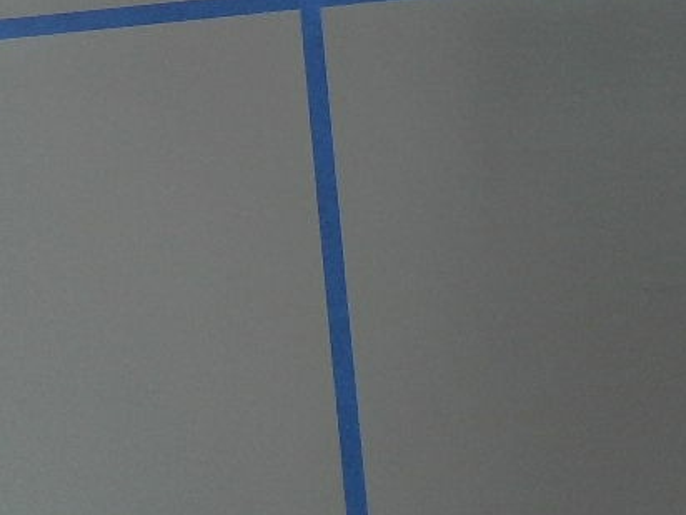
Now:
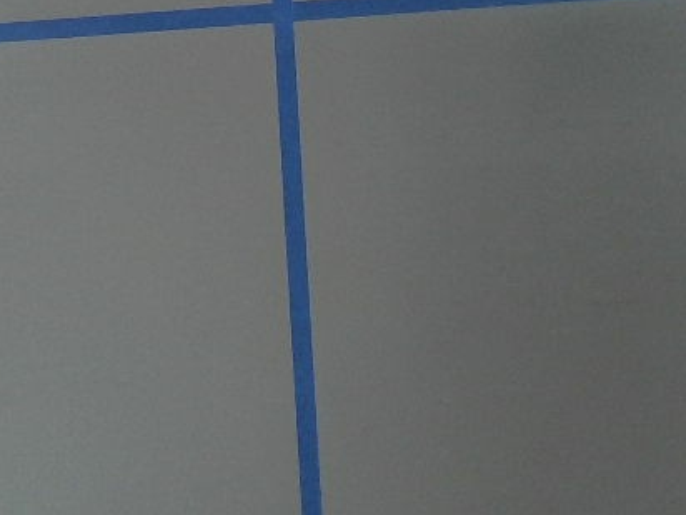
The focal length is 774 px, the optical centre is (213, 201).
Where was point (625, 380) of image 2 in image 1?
[682, 370]
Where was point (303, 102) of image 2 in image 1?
[334, 90]
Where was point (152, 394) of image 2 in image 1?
[184, 401]
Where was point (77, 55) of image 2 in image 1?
[97, 49]
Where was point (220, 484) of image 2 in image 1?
[259, 495]
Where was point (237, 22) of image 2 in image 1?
[262, 10]
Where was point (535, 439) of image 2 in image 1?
[591, 435]
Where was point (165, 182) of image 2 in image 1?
[192, 177]
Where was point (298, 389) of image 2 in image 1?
[339, 390]
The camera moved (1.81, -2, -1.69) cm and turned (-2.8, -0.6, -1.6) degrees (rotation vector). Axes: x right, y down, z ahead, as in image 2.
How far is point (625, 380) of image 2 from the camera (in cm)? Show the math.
Same point in image 1: (682, 370)
Lens distortion: small
Without the rotation = (682, 370) rotated by (2.8, 0.6, 1.6) degrees = (684, 345)
Disparity in x = 684 − 625 = 59 px
Pixels from centre = 684 − 213 = 471 px
Depth = (focal length × move right − pixels from centre × move ahead) / disparity = (774 × 1.81 − 471 × (-1.69)) / 59 = (1400.94 − (-795.99)) / 59 = 2196.93 / 59 = 37.2 cm
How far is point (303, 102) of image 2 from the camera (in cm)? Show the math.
Same point in image 1: (334, 90)
Lens distortion: small
Without the rotation = (334, 90) rotated by (2.8, 0.6, 1.6) degrees = (347, 54)
Disparity in y = 54 − 102 = -48 px
Pixels from centre = 54 − 201 = -147 px
Depth = (focal length × move down − pixels from centre × move ahead) / disparity = (774 × (-2) − (-147) × (-1.69)) / (-48) = (-1548 − 248.43) / (-48) = -1796.43 / (-48) = 37.4 cm
